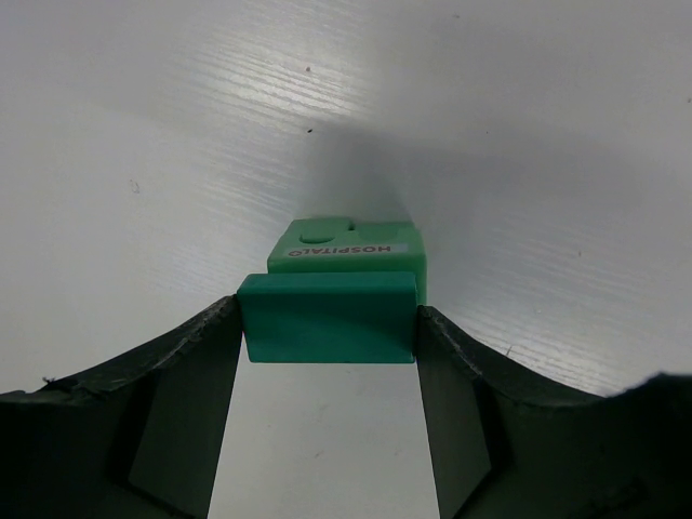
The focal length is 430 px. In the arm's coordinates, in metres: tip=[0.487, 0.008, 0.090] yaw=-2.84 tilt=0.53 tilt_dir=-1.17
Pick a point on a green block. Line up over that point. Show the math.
Green block: at (340, 318)
Spot straight below the gripper: (328, 311)
Error right in the image: about 0.005 m
Error up in the image: about 0.002 m
Image right, in the arm's axes = (cos(yaw), sin(yaw)) = (cos(-2.84), sin(-2.84)) = (-0.955, -0.297)
Image up, in the arm's axes = (-sin(yaw), cos(yaw)) = (0.297, -0.955)
Move = error right * image right + error up * image up = 0.005 * (-0.955, -0.297) + 0.002 * (0.297, -0.955) = (-0.004, -0.003) m
Goal = tip + move = (0.487, 0.008) + (-0.004, -0.003) = (0.483, 0.005) m
Length of the move = sqrt((-0.004)^2 + (-0.003)^2) = 0.005 m
Already lined up (within 0.02 m)? 0.005 < 0.02, so yes
